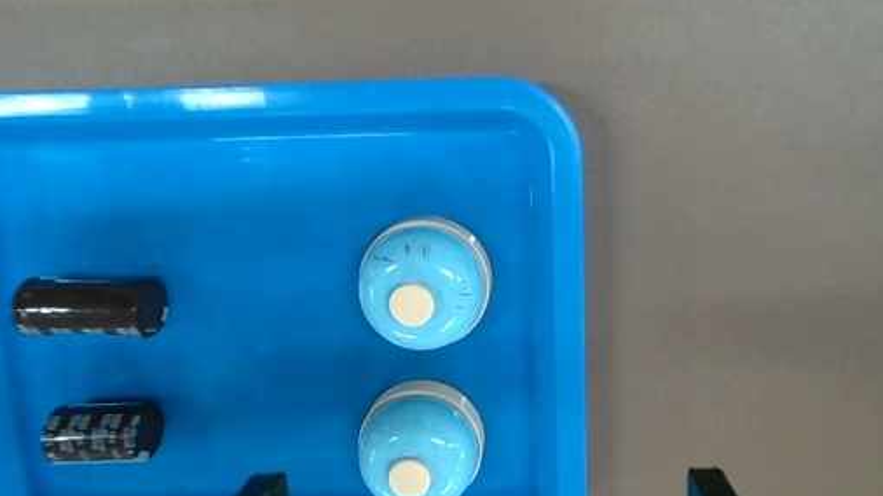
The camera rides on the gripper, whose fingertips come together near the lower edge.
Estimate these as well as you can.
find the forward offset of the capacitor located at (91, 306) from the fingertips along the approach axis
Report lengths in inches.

Roughly 6 inches

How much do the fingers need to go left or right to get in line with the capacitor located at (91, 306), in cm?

Left by 20 centimetres

